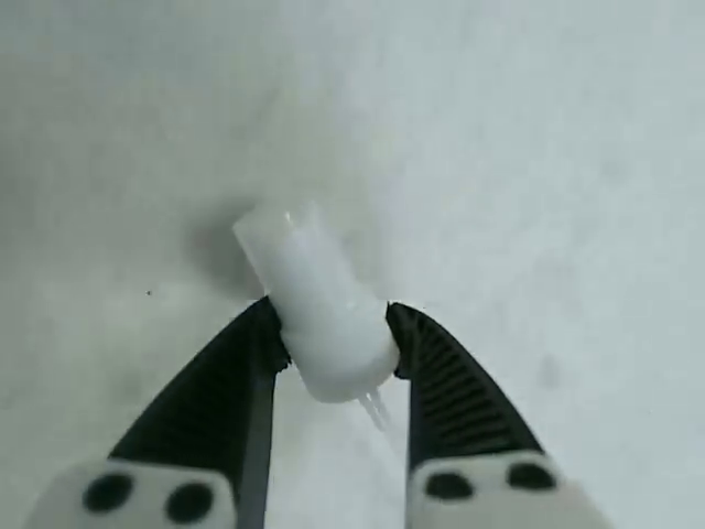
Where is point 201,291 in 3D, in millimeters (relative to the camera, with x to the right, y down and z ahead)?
(-46, 8, 141)

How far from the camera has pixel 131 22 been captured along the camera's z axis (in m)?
0.12

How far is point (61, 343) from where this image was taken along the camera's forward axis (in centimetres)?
14.1

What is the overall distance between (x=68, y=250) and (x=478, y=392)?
0.367 ft

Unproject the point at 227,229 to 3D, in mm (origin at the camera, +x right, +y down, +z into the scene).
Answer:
(-38, -10, 137)

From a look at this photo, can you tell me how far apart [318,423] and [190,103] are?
10.7 centimetres

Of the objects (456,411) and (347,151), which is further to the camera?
(347,151)

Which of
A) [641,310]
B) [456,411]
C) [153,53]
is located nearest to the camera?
[456,411]

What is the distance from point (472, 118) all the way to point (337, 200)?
0.142 feet

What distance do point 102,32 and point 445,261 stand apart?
108mm

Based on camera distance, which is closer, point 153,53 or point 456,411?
point 456,411

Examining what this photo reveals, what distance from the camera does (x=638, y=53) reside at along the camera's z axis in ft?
0.44

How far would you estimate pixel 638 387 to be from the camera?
0.16 metres

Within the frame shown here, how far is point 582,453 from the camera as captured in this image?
166 mm

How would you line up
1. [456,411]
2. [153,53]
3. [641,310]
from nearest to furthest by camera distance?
1. [456,411]
2. [153,53]
3. [641,310]

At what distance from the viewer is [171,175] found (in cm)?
13.2

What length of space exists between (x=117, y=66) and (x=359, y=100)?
61 millimetres

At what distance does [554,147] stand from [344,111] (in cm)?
6.0

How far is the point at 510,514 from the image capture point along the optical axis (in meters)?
0.07

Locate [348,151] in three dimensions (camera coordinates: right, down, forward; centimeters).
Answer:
(-0.4, -3.1, 13.6)

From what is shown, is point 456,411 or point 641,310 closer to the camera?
point 456,411

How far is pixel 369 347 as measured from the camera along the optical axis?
0.12m

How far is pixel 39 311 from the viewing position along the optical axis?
0.451 ft
